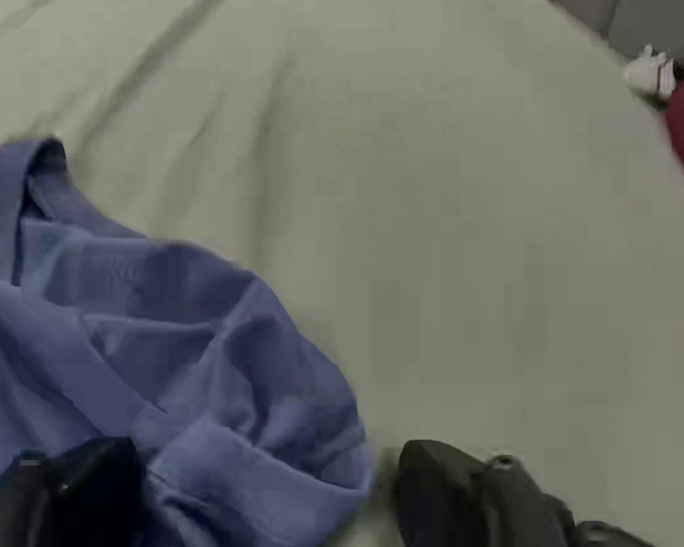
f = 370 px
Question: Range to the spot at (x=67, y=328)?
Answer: Roughly 8.8 centimetres.

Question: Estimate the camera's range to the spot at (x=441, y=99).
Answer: Roughly 17.6 centimetres.

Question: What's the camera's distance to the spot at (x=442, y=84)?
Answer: Roughly 18.5 centimetres.

